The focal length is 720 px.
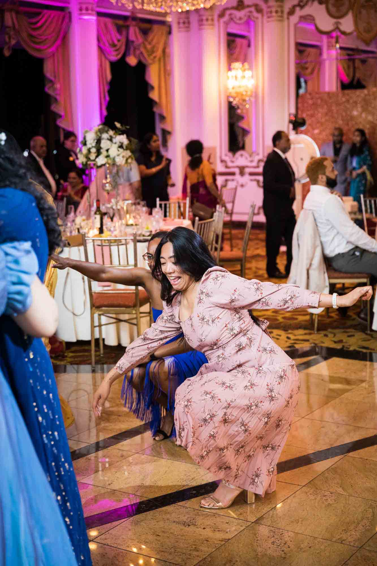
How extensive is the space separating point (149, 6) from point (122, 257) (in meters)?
3.92

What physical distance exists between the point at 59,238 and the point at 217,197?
21.6 feet

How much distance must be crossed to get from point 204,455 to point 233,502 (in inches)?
11.2

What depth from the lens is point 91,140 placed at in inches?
237

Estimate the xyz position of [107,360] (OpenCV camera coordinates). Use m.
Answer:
(-0.57, 0.54, 5.03)

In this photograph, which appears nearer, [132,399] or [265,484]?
[265,484]

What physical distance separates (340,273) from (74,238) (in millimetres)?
2036

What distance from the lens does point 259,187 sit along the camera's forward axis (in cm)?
1215

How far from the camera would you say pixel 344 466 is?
122 inches

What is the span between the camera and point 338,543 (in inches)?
96.3

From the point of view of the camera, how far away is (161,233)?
3.61 metres

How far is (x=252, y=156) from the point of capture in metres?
12.2

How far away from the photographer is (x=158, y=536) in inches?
99.8

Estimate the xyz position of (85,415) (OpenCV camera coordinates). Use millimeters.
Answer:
(-565, 726, 3938)

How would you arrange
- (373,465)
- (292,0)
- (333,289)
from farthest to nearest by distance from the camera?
(292,0), (333,289), (373,465)

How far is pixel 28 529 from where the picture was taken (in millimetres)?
1538

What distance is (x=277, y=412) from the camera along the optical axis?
2.65m

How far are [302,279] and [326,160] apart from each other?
94 cm

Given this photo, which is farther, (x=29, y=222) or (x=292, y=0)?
(x=292, y=0)

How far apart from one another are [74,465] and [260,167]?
943 cm

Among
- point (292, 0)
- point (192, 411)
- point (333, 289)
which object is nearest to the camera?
point (192, 411)

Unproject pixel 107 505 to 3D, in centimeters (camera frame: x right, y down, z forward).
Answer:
(-32, 87, 280)

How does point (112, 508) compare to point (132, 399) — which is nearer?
point (112, 508)
